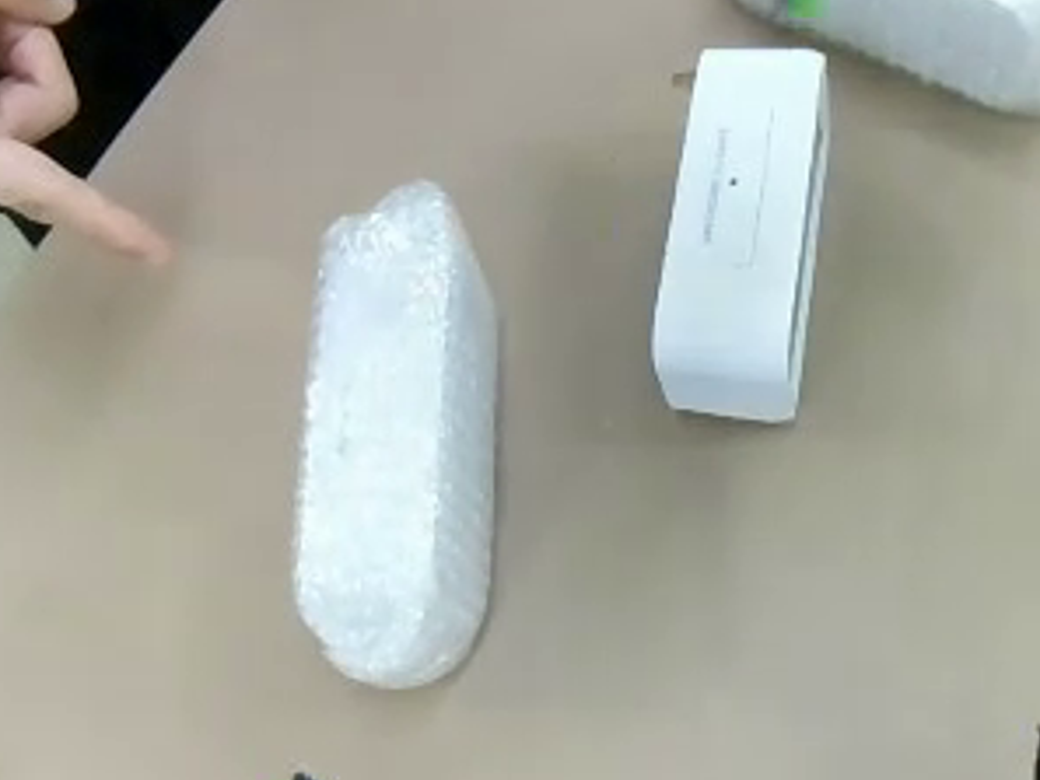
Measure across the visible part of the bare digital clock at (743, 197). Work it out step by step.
Real size ≈ 13.9 cm
Endpoints: (720, 416), (759, 51)
Size in pixels = √((759 − 720)² + (416 − 51)²) = 367 px
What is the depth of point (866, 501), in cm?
47.1
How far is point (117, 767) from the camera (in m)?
0.472
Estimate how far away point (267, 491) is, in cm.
50.4
